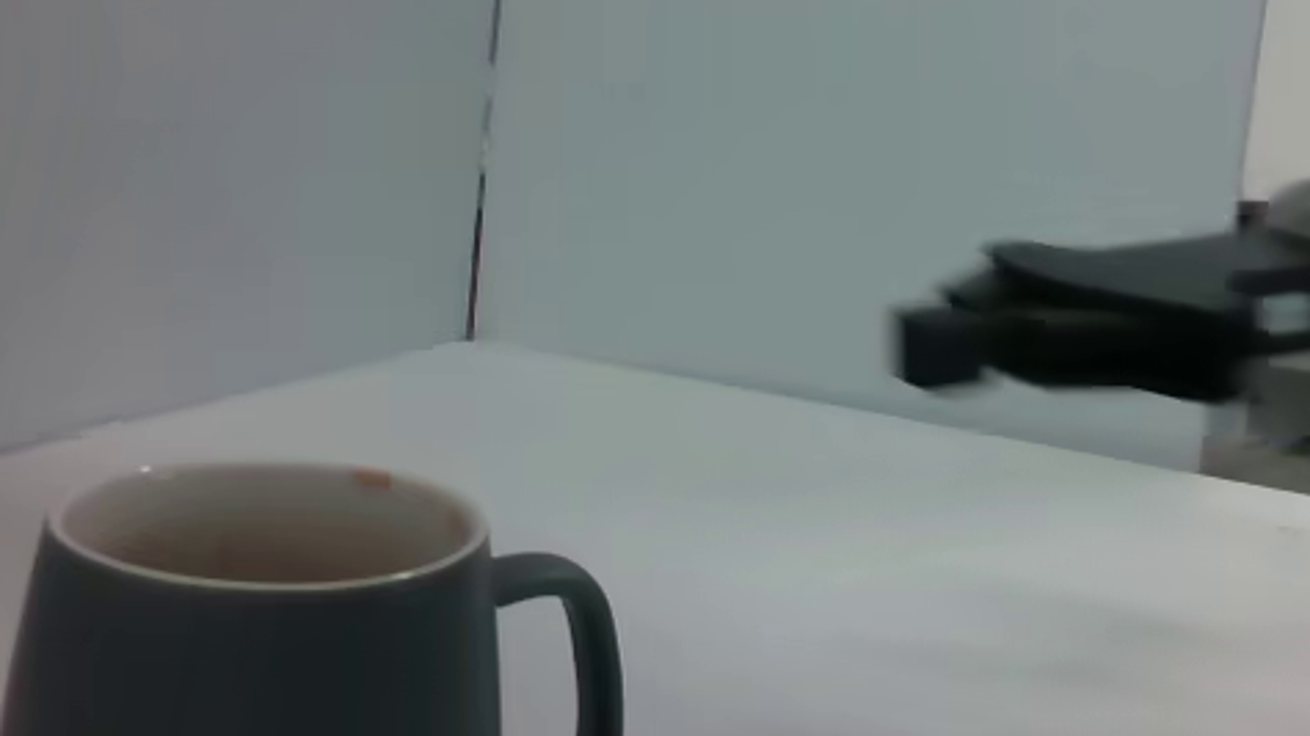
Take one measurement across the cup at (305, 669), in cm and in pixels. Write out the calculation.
Physical size ≈ 11.8 cm
Opposite edges: (9, 669), (619, 669)
Size in pixels = 619 − 9 = 610 px
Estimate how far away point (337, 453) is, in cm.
68.1
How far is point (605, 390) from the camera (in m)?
0.835
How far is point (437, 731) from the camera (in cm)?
28.8
